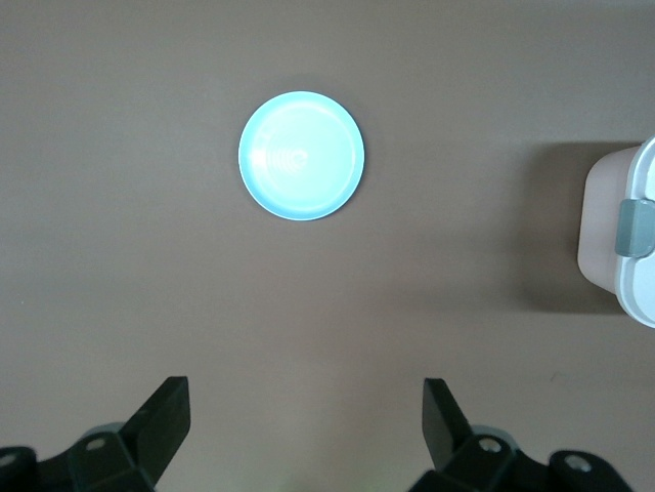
Query: Work out how far the blue plate @ (302, 156) is from the camera's viewpoint.
A. 8 centimeters
B. 30 centimeters
C. 59 centimeters
D. 16 centimeters
Result: C
Query: Report the depth value at pixel (488, 282).
A. 34 centimeters
B. 61 centimeters
Result: B
Query: Depth-wise, pixel (80, 19) or pixel (637, 207): which comes first?
A. pixel (637, 207)
B. pixel (80, 19)
Result: A
Query: how far is pixel (613, 445) from the blue plate @ (302, 156) in real life
A. 68 centimeters
B. 104 centimeters
Result: A
Query: Give the depth of pixel (613, 445) relative to the camera.
A. 64 centimeters
B. 127 centimeters
Result: A
